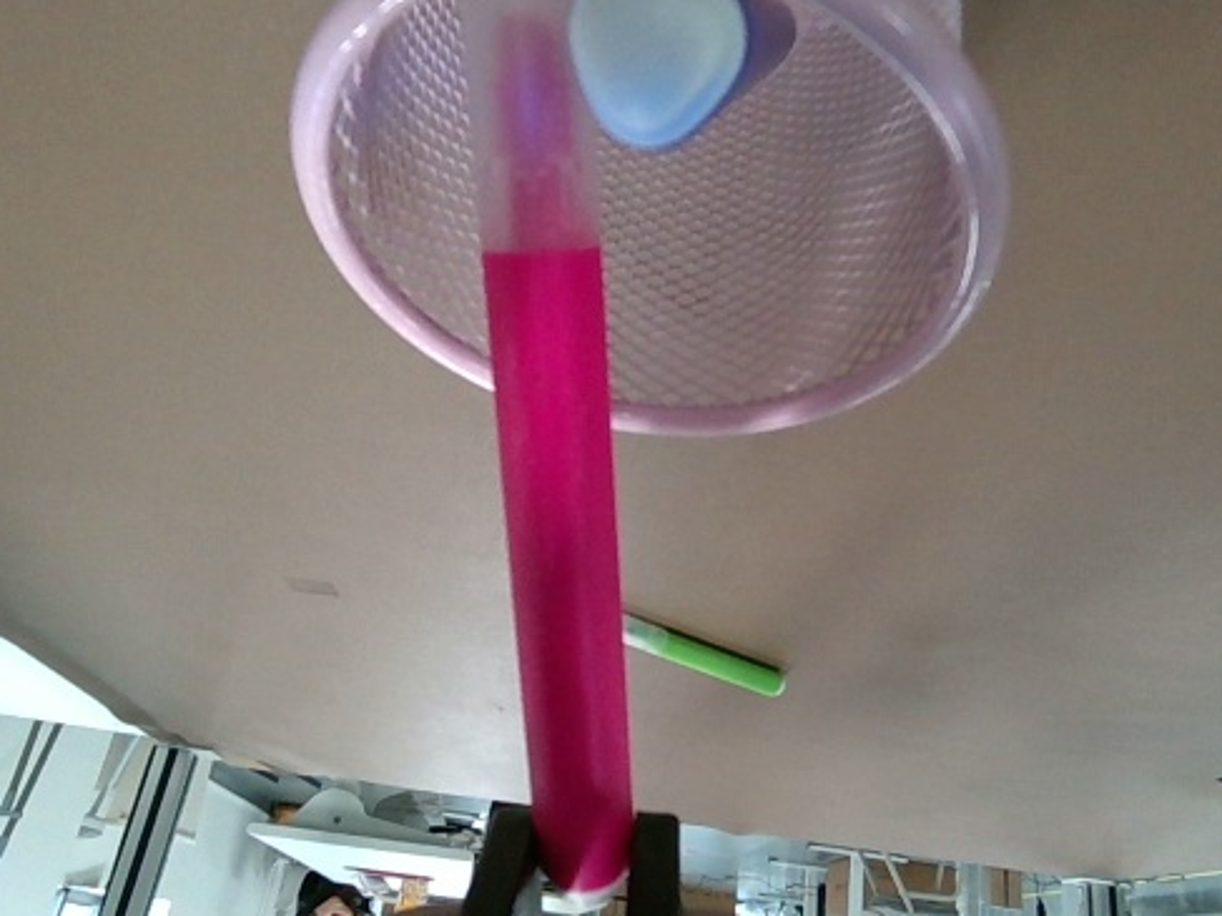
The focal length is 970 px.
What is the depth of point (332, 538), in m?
0.489
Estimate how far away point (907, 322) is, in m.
0.114
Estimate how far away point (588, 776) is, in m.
0.131
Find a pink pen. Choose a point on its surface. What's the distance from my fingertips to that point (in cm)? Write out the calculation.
Where the fingertips would meet: pixel (592, 872), depth: about 16.4 cm
Pink pen: pixel (530, 119), depth: about 9.3 cm
Ahead = object depth - fingertip depth = 9.3 - 16.4 = -7.1 cm
Right of the fingertips: about -0.1 cm
Down from the fingertips: about -9.8 cm
Straight-line distance = sqrt(ahead^2 + right^2 + down^2) = sqrt((-7.1)^2 + (-0.1)^2 + (-9.8)^2) = 12.1 cm
